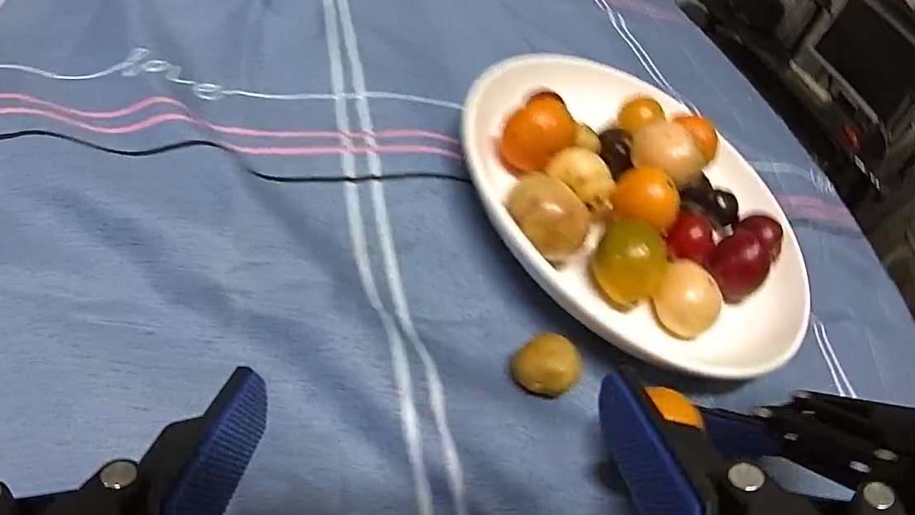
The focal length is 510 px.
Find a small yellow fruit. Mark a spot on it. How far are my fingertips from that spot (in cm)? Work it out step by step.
Where the fingertips would meet: at (429, 369), depth: about 13.1 cm
Small yellow fruit: at (546, 365), depth: about 20.1 cm
Forward = object depth - fingertip depth = 20.1 - 13.1 = 7.0 cm
Right of the fingertips: about 4.8 cm
Down from the fingertips: about 1.8 cm
Distance = sqrt(forward^2 + right^2 + down^2) = sqrt(7.0^2 + 4.8^2 + 1.8^2) = 8.7 cm
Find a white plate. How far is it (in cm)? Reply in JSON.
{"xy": [756, 349], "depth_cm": 24.3}
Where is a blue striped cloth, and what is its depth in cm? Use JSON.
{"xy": [99, 249], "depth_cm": 18.8}
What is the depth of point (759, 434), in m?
0.16
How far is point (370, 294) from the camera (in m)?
0.22
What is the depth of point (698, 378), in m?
0.24
